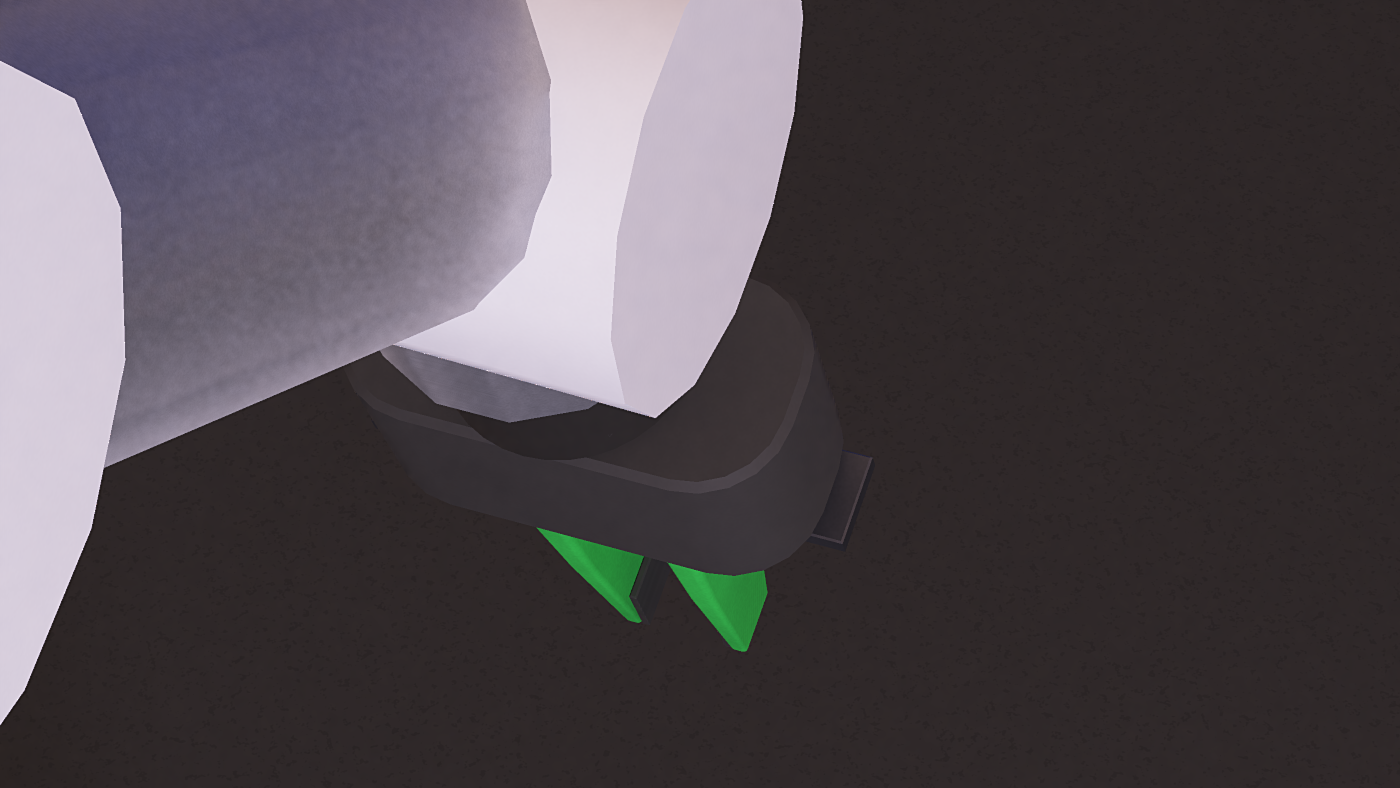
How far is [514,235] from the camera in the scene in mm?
631

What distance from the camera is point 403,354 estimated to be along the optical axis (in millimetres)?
727

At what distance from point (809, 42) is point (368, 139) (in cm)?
84.2

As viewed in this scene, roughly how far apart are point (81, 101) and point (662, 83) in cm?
17.5

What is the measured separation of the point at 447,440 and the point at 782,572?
0.399m

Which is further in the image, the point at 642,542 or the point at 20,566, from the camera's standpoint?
the point at 642,542

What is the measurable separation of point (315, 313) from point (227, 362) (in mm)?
30

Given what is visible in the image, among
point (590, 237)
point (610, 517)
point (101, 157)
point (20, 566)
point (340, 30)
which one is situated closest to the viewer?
point (20, 566)

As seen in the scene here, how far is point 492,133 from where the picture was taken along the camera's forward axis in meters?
0.608

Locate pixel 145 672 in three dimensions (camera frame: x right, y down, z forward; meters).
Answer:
(-0.187, 0.094, 1.155)

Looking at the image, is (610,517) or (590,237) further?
(610,517)

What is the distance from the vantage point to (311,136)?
53.7 centimetres

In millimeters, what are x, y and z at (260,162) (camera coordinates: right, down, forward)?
(-66, -35, 518)

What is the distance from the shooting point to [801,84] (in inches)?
53.85

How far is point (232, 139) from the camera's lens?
514mm

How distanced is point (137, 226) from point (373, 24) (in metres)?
0.106

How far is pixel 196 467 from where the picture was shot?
4.010 ft

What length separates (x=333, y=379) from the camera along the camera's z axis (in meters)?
1.253

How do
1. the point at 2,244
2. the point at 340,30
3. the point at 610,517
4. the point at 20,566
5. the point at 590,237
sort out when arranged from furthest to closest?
the point at 610,517
the point at 590,237
the point at 340,30
the point at 20,566
the point at 2,244

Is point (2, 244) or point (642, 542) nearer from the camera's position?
point (2, 244)

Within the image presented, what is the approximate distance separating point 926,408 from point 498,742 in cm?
21.3

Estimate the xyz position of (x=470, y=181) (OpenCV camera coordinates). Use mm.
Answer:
(-40, -37, 598)

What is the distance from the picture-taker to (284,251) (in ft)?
1.728
